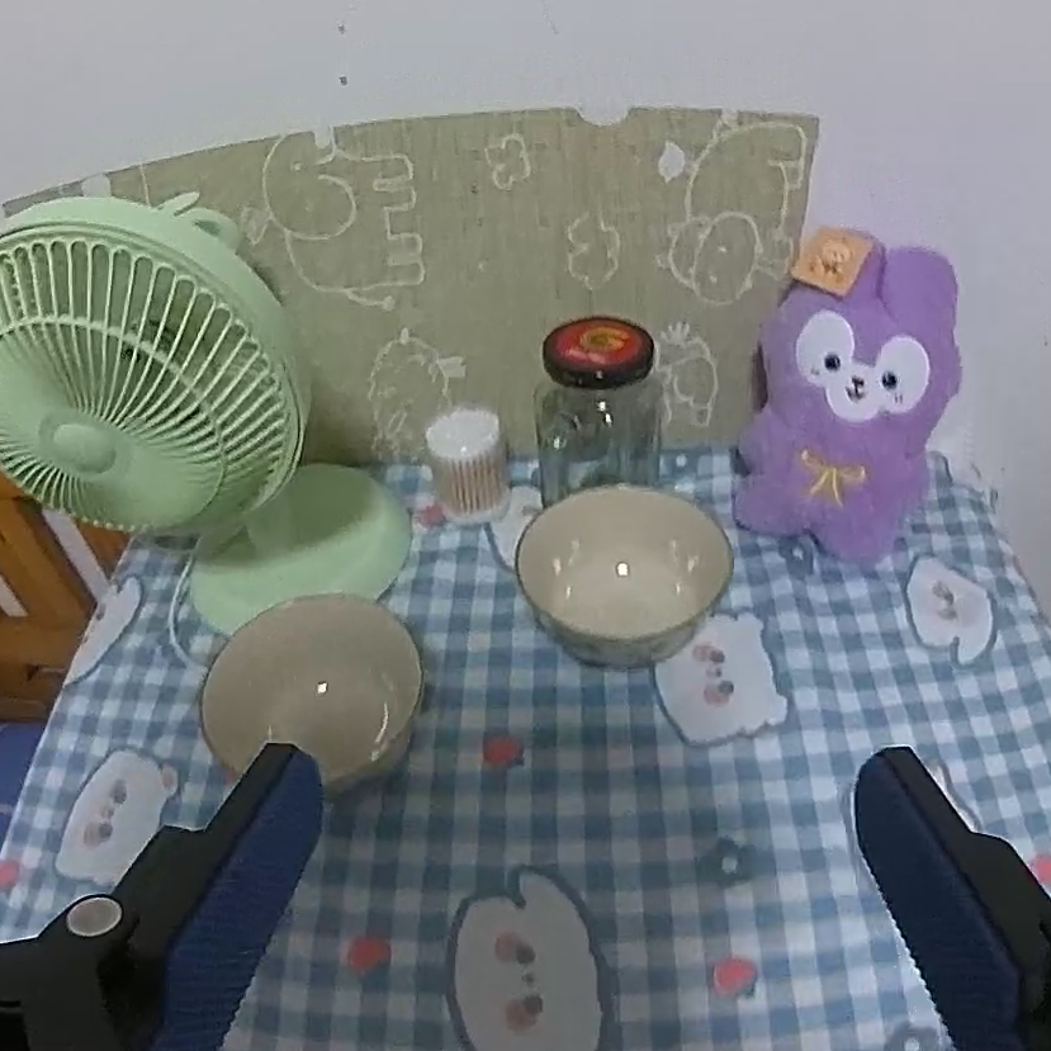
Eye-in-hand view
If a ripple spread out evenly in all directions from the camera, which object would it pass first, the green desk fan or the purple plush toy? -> the green desk fan
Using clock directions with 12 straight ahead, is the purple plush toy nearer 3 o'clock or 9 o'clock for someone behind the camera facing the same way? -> 3 o'clock
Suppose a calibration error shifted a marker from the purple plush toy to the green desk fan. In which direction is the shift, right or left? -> left
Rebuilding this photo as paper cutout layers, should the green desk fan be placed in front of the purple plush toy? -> yes
